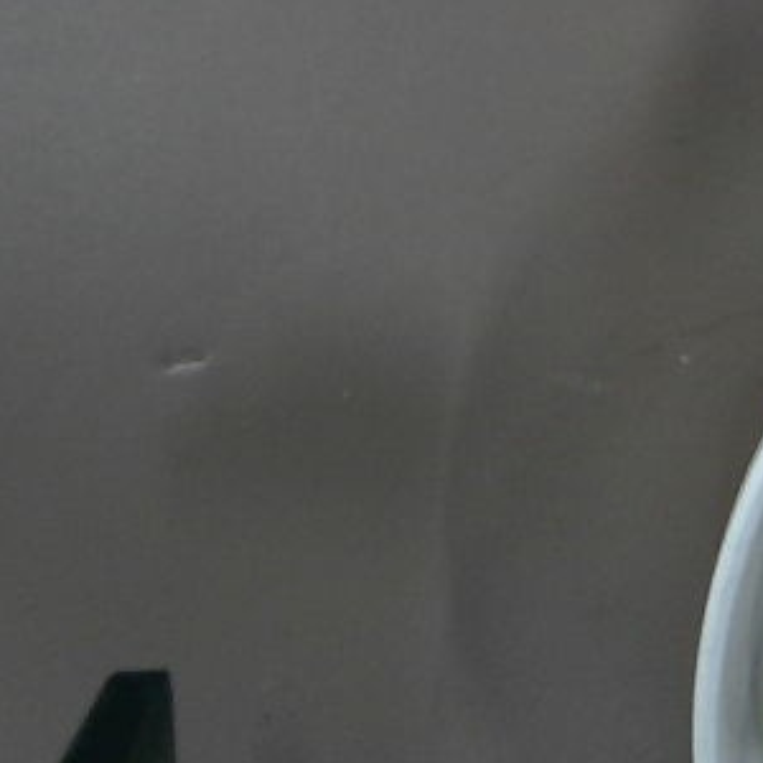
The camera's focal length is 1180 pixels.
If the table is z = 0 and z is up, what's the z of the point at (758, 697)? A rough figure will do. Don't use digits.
Two centimetres.
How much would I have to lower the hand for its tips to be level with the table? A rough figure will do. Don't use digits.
Three centimetres.
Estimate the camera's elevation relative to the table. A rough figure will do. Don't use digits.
Seventeen centimetres.
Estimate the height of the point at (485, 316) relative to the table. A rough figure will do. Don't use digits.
Zero centimetres.
